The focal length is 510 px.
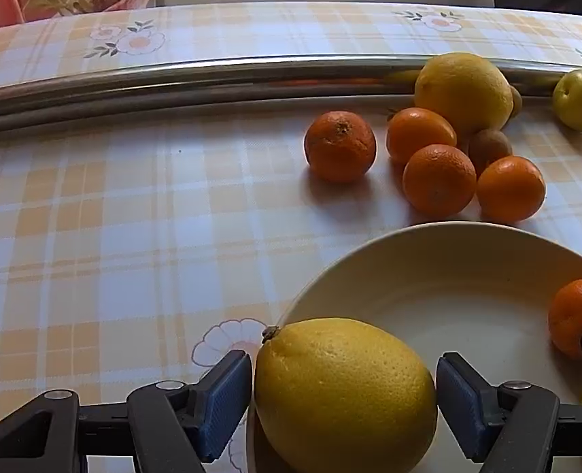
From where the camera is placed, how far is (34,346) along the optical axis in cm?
19.7

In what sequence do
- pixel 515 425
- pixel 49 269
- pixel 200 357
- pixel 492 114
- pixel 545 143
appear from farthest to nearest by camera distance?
pixel 545 143 > pixel 492 114 > pixel 49 269 > pixel 200 357 > pixel 515 425

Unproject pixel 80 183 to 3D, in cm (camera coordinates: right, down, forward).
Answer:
(-11.5, -2.9, 26.0)

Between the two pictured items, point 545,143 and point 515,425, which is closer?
point 515,425

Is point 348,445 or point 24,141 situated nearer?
point 348,445

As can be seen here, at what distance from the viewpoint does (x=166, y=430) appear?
0.08m

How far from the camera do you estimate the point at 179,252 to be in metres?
0.24

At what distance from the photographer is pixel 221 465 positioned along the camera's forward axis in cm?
17.4

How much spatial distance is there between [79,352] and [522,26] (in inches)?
19.30

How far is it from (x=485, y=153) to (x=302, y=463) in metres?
0.21

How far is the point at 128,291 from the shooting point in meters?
0.22

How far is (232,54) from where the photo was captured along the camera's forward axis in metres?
0.35

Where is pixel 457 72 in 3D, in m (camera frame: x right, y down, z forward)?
(0.095, -0.096, 0.274)

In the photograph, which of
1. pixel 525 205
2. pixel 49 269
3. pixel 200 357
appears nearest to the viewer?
pixel 200 357

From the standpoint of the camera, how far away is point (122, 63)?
0.34 m

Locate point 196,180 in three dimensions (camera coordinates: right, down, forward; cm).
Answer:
(-5.0, -3.0, 26.8)

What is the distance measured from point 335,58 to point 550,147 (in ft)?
0.52

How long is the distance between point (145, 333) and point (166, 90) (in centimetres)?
15.1

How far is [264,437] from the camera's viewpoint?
154mm

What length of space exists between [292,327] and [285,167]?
0.14 m

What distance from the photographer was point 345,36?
39.0cm

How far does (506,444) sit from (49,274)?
0.21 metres

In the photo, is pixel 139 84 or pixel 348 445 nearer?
pixel 348 445
